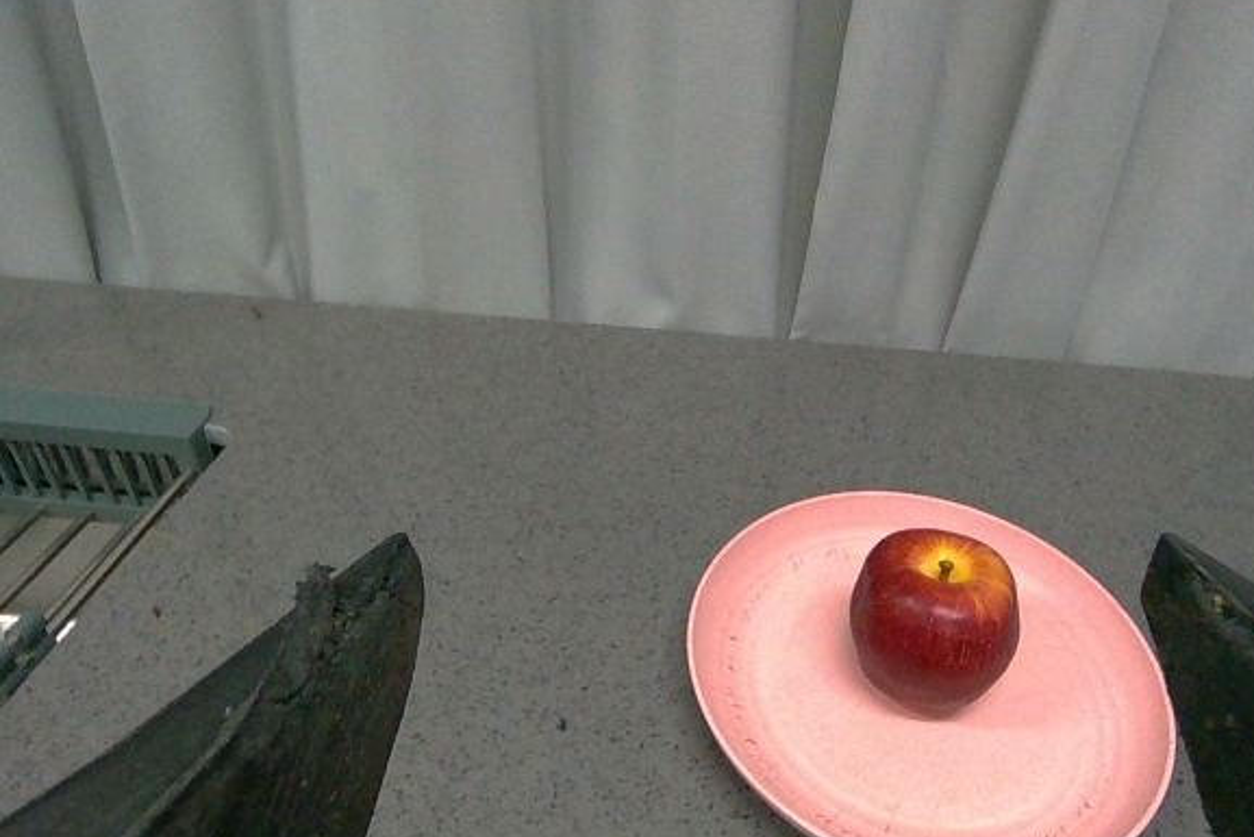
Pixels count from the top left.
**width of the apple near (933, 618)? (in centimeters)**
To fit around the apple near (933, 618), the fingers should spread 7.3 centimeters.

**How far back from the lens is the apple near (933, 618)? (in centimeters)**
The depth of the apple near (933, 618) is 37.4 centimeters.

